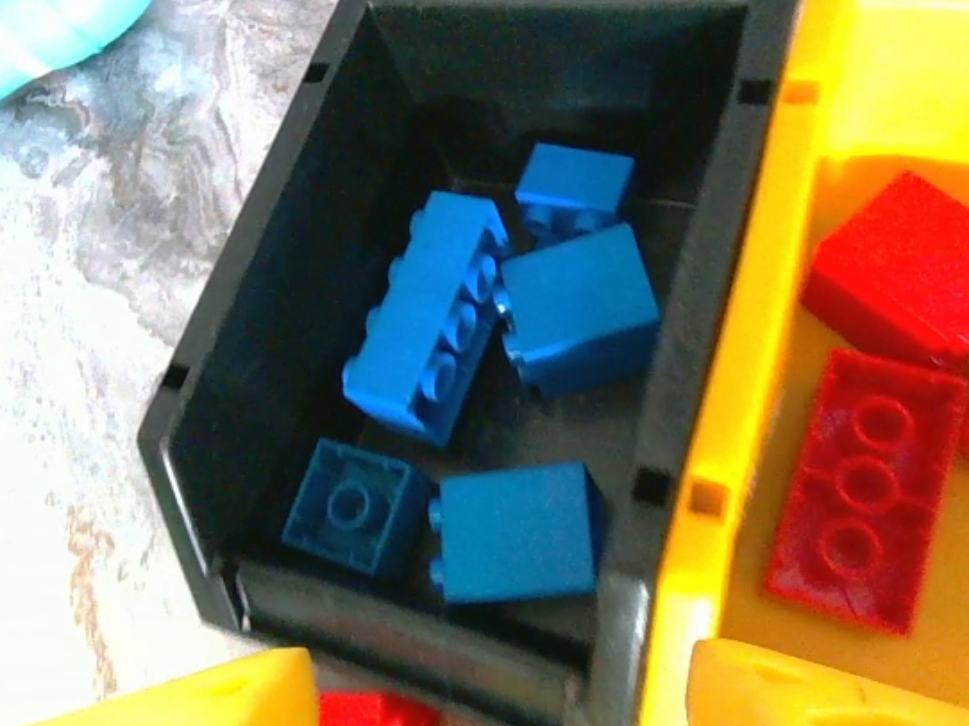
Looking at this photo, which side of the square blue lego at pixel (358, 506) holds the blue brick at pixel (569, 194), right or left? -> right
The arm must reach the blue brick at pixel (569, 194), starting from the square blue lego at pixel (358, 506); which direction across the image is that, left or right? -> right
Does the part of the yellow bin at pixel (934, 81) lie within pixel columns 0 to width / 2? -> no
